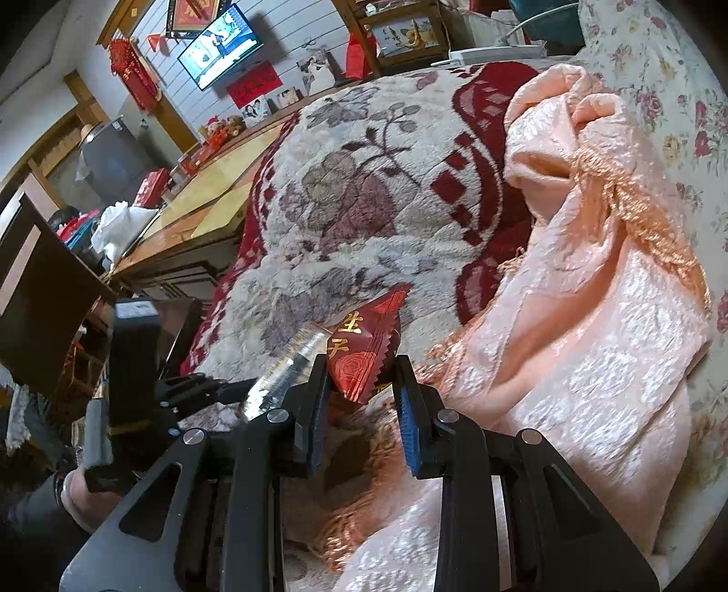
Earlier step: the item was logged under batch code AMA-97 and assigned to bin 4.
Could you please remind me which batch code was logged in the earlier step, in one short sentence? The batch code logged was AMA-97.
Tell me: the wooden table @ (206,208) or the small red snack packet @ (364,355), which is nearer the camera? small red snack packet
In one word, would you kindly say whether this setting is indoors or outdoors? Indoors
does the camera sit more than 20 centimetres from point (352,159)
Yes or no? yes
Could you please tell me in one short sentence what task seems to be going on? The grippers seem to be picking up or moving a small wrapped item.
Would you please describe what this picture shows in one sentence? A dark gripper holds a small shiny red packet in a cluttered room, above a patterned blanket with a peach-pink fringed cloth beside it.
